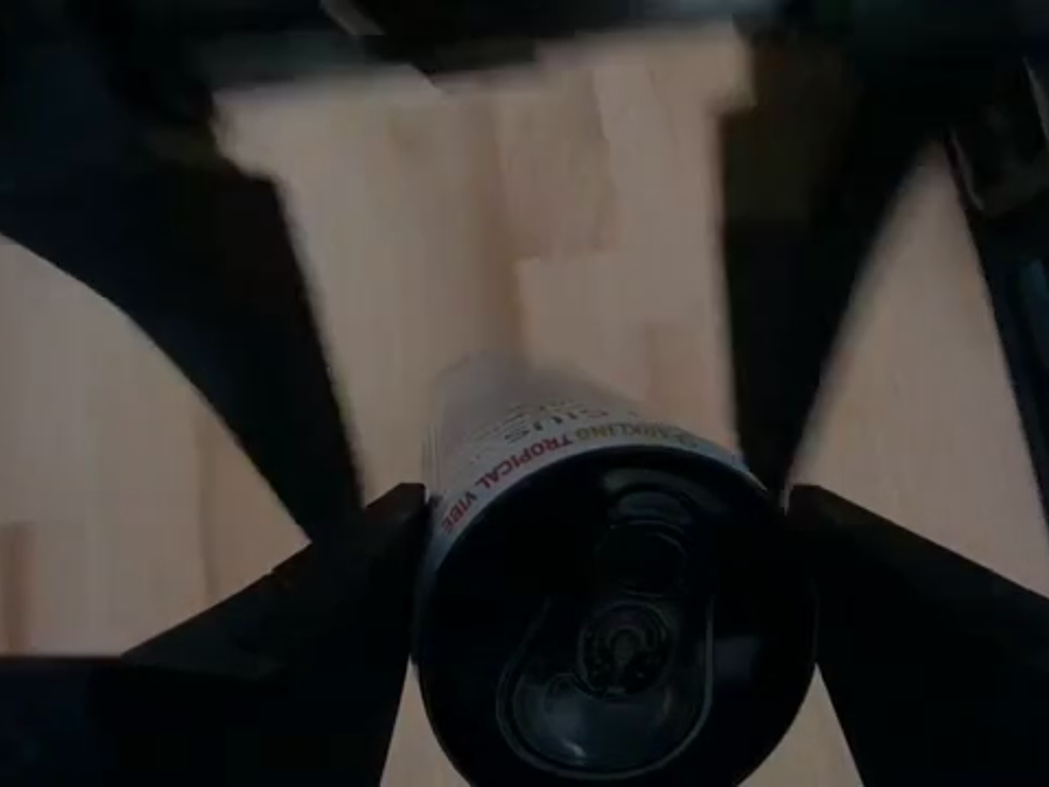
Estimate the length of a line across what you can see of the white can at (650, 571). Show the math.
Real span ≈ 5.1 cm
Opposite edges: (418, 571), (796, 571)
Apparent span = 796 − 418 = 378 px
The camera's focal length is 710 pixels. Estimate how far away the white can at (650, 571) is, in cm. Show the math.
Depth = focal length × real span ÷ apparent span = 710 × 5.1 ÷ 378 = 9.6 cm
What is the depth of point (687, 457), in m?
0.09
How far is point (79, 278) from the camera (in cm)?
9.0
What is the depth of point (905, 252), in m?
0.30
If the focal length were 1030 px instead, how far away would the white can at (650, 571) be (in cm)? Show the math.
Depth = focal length × real span ÷ apparent span = 1030 × 5.1 ÷ 378 = 13.9 cm
